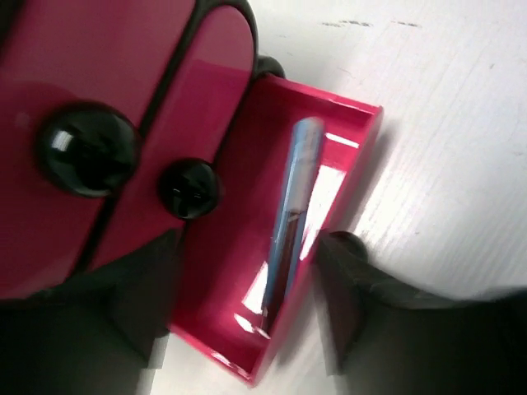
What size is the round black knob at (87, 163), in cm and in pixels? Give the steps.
Real span ≈ 2.8 cm
Edges: (87, 108), (87, 197)
Span in the image = 197 - 108 = 89 px
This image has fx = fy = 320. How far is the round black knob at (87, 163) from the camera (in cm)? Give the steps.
Depth = focal length × real span / span in the image = 320 × 2.8 / 89 = 10.1 cm
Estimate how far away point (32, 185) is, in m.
0.100
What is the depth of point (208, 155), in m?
0.179
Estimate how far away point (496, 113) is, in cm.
19.4
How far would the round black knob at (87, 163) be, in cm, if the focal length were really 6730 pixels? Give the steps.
Depth = focal length × real span / span in the image = 6730 × 2.8 / 89 = 211.7 cm
